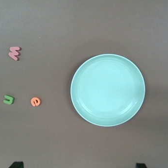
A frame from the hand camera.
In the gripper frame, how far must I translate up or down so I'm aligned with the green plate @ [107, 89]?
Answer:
Up 41 mm
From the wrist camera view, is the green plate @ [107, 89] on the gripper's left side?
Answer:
No
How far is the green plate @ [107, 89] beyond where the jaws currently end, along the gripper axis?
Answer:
367 mm
